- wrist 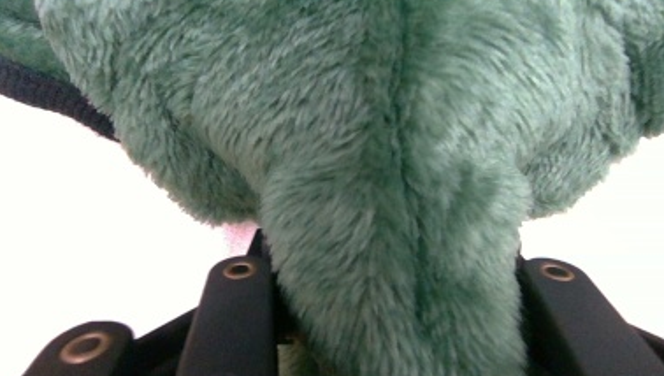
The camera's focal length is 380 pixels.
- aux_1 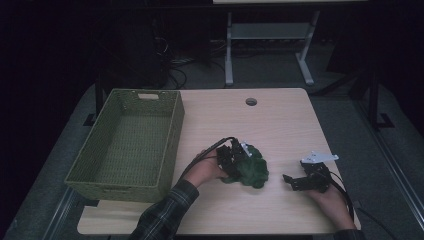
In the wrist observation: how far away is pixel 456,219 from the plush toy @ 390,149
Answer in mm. 16 mm.
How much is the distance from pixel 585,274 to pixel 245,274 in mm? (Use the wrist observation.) 66 mm.
